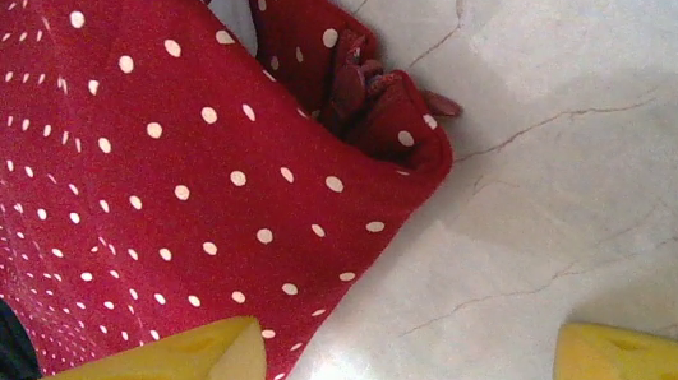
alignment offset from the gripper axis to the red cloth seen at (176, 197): Left: 4.5 cm; up: 2.2 cm
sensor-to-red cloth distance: 9.7 cm
